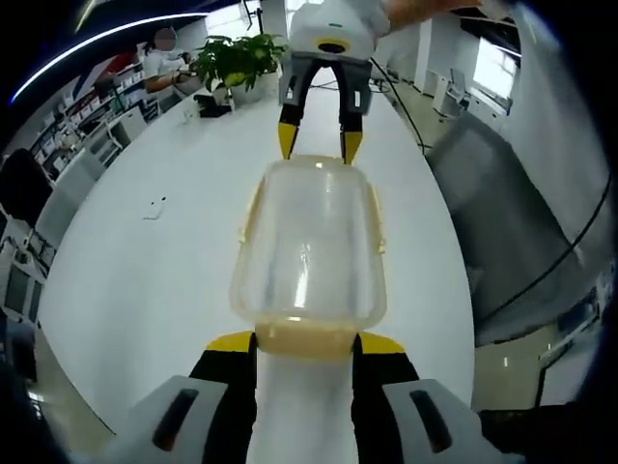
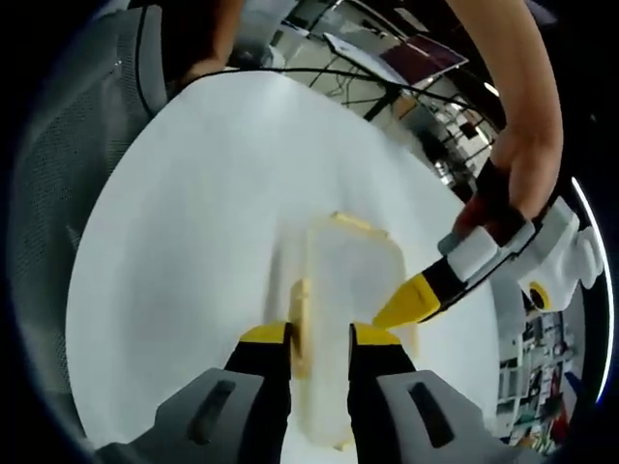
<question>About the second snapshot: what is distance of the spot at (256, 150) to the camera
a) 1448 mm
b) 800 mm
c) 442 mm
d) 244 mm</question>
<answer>d) 244 mm</answer>
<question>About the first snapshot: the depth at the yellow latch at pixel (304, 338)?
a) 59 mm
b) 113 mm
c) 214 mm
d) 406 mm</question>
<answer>b) 113 mm</answer>
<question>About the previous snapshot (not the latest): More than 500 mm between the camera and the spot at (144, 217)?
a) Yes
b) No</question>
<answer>b) No</answer>
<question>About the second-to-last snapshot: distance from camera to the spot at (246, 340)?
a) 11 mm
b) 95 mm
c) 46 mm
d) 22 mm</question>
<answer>b) 95 mm</answer>
